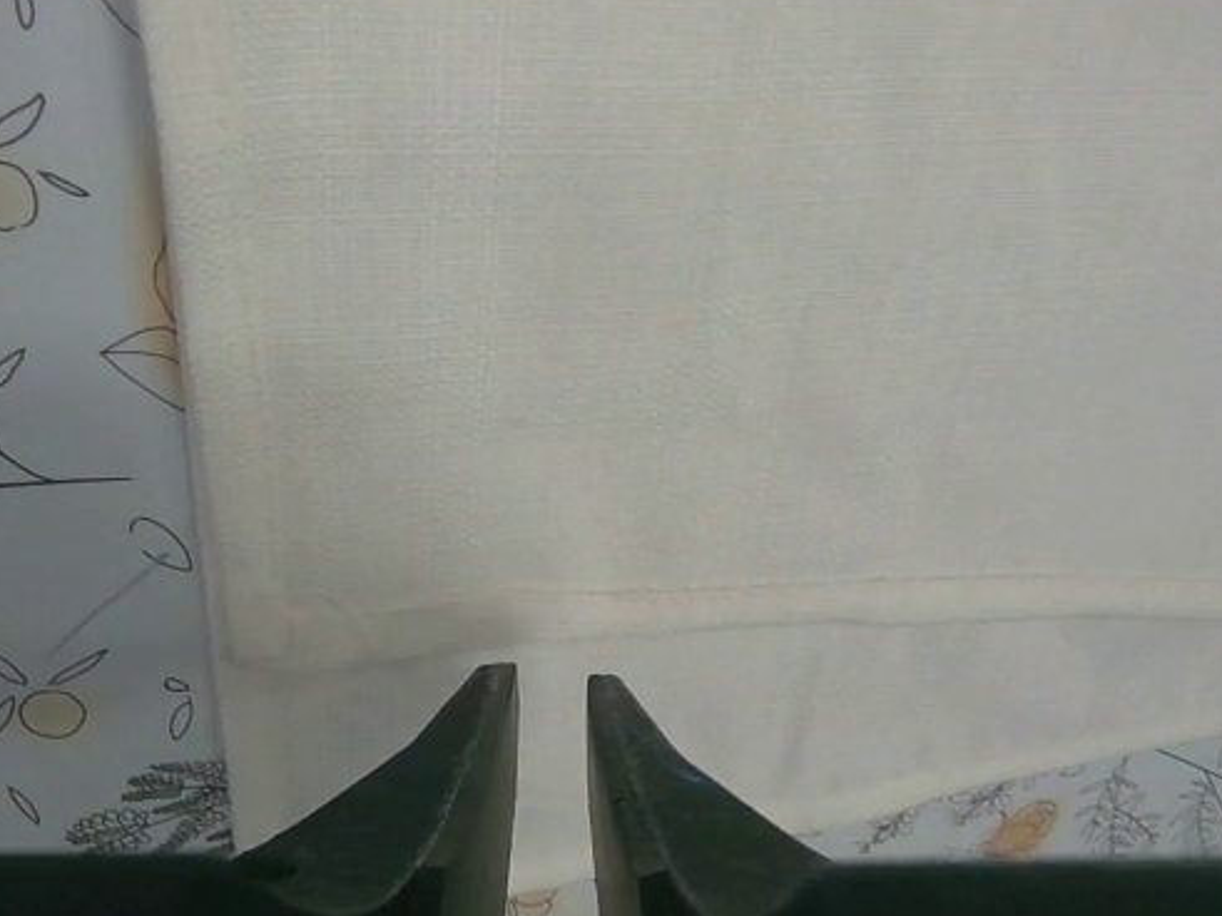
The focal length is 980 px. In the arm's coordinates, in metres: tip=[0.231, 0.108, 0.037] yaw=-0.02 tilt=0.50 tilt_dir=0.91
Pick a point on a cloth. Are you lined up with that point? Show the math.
Cloth: at (852, 314)
Where the gripper would land: (512, 625)
Error right in the picture ≈ 0.058 m
Error up in the picture ≈ 0.049 m
Picture right, in the arm's axes = (cos(yaw), sin(yaw)) = (cos(-0.02), sin(-0.02)) = (1.000, -0.020)
Picture up, in the arm's axes = (-sin(yaw), cos(yaw)) = (0.020, 1.000)
Move = error right · picture right + error up · picture up = 0.058 · (1.000, -0.020) + 0.049 · (0.020, 1.000) = (0.059, 0.048) m
New position = tip + move = (0.231, 0.108) + (0.059, 0.048) = (0.290, 0.156) m
Length of the move = √(0.059² + 0.048²) = 0.076 m
Lined up (within 0.02 m)? 0.076 ≥ 0.02, so no
